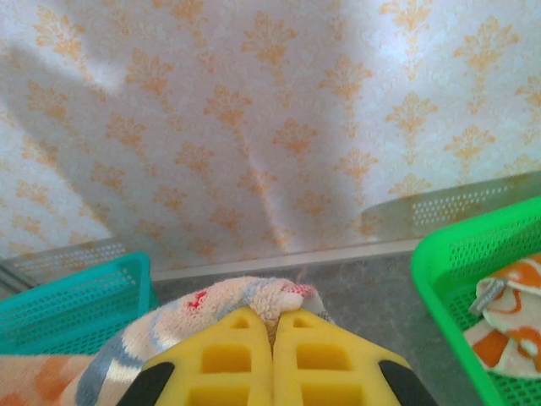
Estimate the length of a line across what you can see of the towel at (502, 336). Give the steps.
Real span ≈ 12.3 cm
Edges: (502, 269), (502, 375)
Span in pixels = 375 − 269 = 106 px
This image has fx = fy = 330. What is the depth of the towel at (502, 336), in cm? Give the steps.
Depth = focal length × real span ÷ span in pixels = 330 × 12.3 ÷ 106 = 38.3 cm
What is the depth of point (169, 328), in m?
0.108
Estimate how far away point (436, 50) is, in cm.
34.2
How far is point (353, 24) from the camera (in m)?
0.328
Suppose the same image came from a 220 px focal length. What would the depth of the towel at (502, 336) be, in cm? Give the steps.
Depth = focal length × real span ÷ span in pixels = 220 × 12.3 ÷ 106 = 25.5 cm
